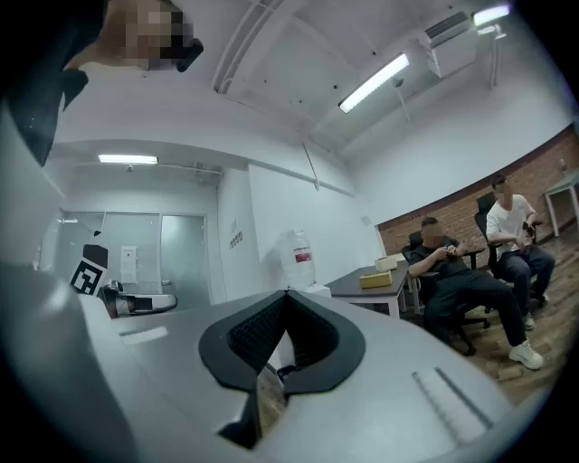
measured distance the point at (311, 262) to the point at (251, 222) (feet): 2
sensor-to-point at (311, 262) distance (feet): 3
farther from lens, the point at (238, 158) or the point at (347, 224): point at (347, 224)
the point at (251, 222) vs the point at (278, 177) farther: point at (278, 177)
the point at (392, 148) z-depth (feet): 7
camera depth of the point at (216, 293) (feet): 8
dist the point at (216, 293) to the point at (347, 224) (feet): 9
